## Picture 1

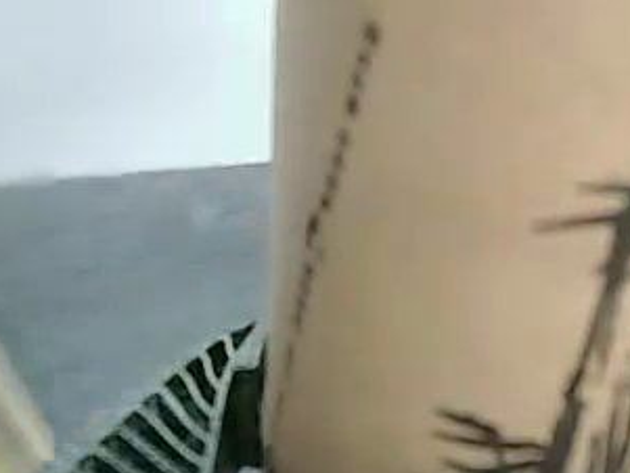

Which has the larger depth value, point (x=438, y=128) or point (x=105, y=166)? Between point (x=438, y=128) and point (x=105, y=166), the one lying at greater depth is point (x=105, y=166).
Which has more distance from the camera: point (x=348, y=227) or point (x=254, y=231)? From the camera's viewpoint, the farther of point (x=254, y=231) and point (x=348, y=227) is point (x=254, y=231).
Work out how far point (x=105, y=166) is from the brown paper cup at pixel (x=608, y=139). The distance from point (x=105, y=166) to the brown paper cup at pixel (x=608, y=139) is 55.1 cm.
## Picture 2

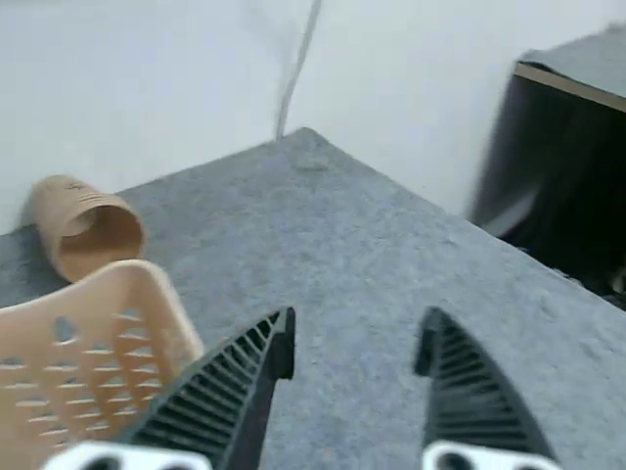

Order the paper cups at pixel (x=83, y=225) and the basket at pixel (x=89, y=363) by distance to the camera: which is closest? When the paper cups at pixel (x=83, y=225) and the basket at pixel (x=89, y=363) are compared by distance to the camera, the closer is the basket.
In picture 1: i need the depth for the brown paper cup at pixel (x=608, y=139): The distance between the lens and the brown paper cup at pixel (x=608, y=139) is 6.3 cm.
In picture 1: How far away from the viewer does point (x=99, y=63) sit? In camera coordinates, point (x=99, y=63) has a depth of 53.6 cm.
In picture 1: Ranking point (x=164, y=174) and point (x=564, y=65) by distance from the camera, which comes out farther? Given point (x=164, y=174) and point (x=564, y=65), the farther one from the lens is point (x=164, y=174).
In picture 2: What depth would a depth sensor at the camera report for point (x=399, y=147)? The picture puts point (x=399, y=147) at a depth of 86.2 cm.
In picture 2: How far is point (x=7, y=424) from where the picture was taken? The depth of point (x=7, y=424) is 21.5 cm.
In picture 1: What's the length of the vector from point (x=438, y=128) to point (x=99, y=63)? The Euclidean distance from point (x=438, y=128) to point (x=99, y=63) measures 49.4 cm.
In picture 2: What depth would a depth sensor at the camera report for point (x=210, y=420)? From where the picture was taken, point (x=210, y=420) is about 8.5 cm away.
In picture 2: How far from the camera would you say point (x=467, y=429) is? From where the picture was taken, point (x=467, y=429) is about 8.2 cm away.
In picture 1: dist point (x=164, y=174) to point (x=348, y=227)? A string stretched from point (x=164, y=174) to point (x=348, y=227) would measure 52.7 cm.
